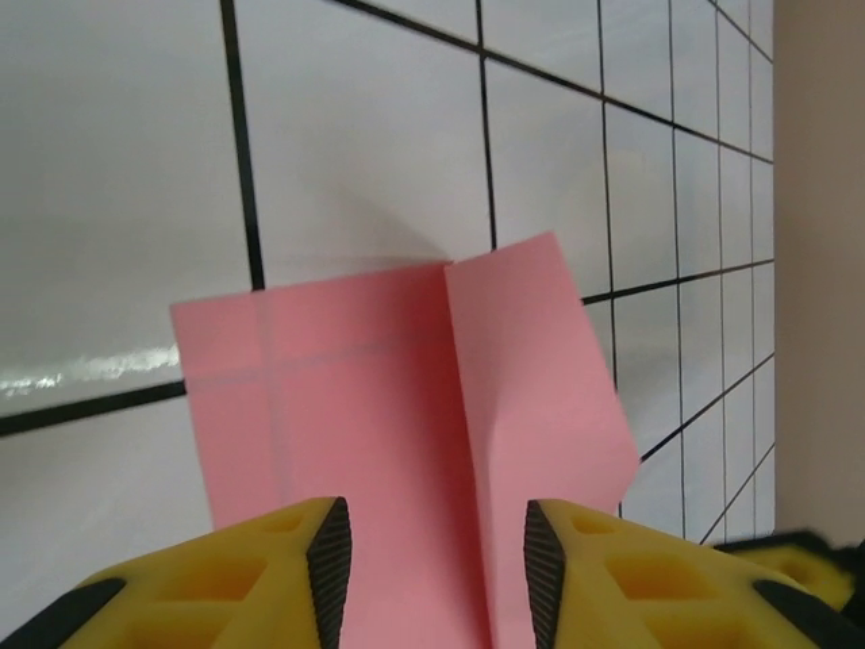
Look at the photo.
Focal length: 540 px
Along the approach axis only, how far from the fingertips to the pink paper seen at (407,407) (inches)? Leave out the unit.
3.0
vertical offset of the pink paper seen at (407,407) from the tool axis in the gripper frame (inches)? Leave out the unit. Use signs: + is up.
-1.1
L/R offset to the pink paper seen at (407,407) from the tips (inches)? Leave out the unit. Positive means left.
+0.4
